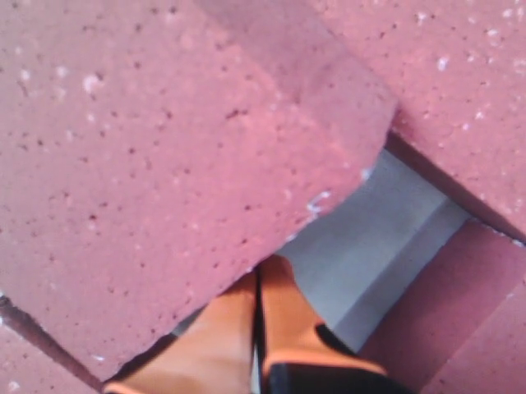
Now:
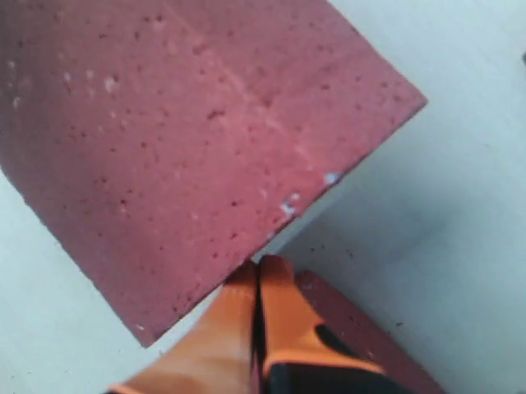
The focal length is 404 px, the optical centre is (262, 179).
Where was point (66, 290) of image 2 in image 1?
out of view
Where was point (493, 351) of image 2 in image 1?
hidden
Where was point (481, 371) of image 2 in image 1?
hidden
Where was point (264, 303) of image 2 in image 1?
on the gripper
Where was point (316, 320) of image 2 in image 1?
on the gripper
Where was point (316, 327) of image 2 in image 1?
on the gripper
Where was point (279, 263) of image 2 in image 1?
on the gripper
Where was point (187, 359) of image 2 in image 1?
on the gripper
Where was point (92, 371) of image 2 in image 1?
out of view
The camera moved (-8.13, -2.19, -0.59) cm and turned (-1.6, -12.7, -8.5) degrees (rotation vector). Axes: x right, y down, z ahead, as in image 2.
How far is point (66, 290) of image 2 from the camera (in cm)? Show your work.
Same point in image 1: out of view, so can't triangulate
Depth ≈ 24.5 cm
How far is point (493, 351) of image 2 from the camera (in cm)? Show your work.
Same point in image 1: hidden, so can't triangulate
Depth ≈ 18.4 cm
